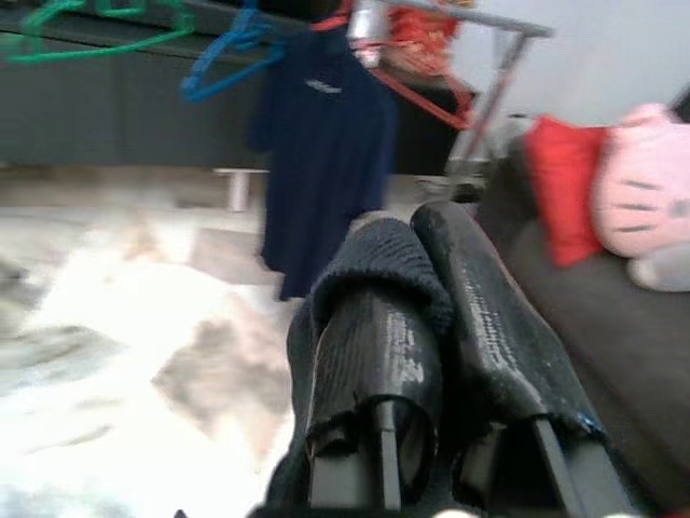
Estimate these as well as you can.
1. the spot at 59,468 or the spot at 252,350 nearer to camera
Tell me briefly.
It looks like the spot at 59,468 is nearer.
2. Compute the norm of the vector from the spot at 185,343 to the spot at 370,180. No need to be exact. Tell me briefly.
It's about 60 cm.
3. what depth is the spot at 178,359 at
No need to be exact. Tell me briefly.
102 cm from the camera.
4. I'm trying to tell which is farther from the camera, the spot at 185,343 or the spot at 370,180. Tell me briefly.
the spot at 185,343
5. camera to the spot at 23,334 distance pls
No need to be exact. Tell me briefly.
97 cm.
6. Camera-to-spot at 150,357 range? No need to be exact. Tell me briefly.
Roughly 101 cm.
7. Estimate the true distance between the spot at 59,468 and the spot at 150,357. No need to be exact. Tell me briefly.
About 27 cm, straight-line.
